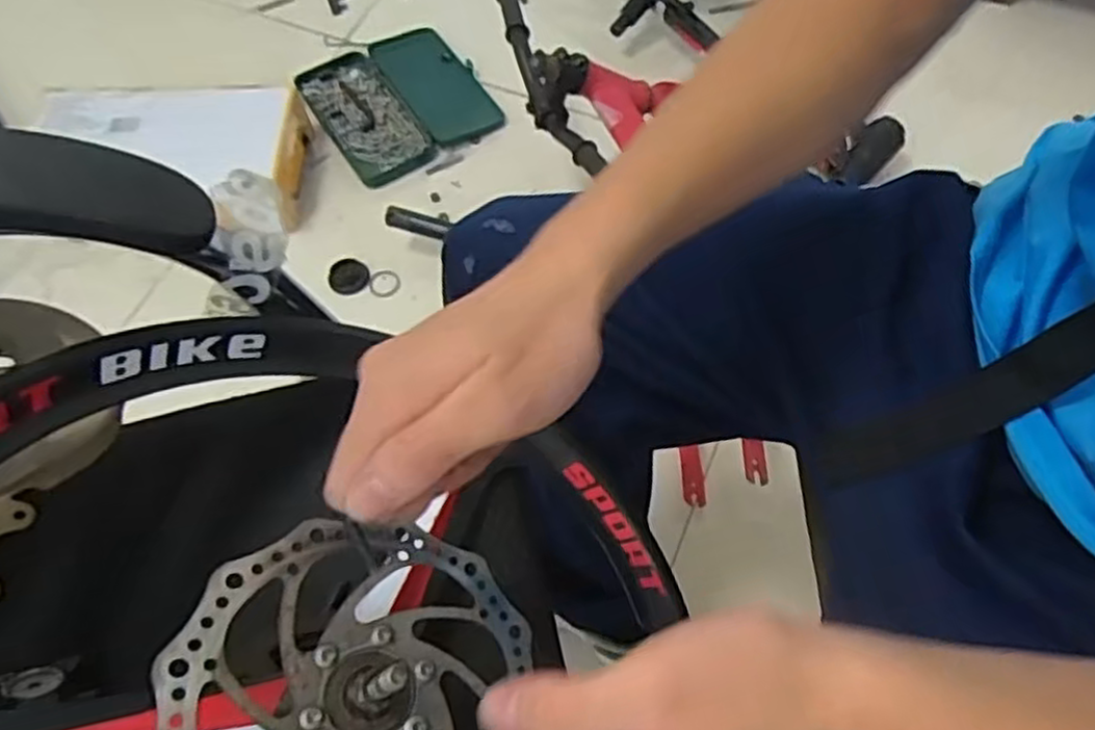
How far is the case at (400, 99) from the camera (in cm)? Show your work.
Edges: (328, 137), (472, 67)
True size ≈ 25.0 cm
Size in pixels = √((472 - 328)² + (137 - 67)²) = 160 px
Focal length ≈ 760 px
Depth = focal length · true size / size in pixels = 760 · 25.0 / 160 = 118.8 cm
